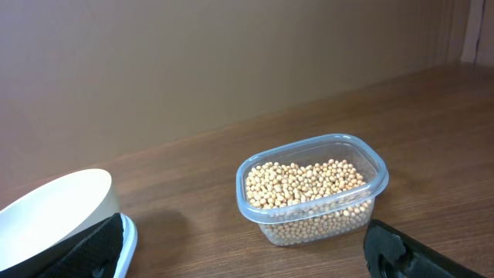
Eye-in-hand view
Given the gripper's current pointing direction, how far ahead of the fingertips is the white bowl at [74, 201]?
22.1 cm forward.

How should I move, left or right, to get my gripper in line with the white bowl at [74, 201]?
Easy: left.

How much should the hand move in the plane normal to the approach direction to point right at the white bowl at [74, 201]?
You'd move 25.2 cm left and 16.5 cm down.

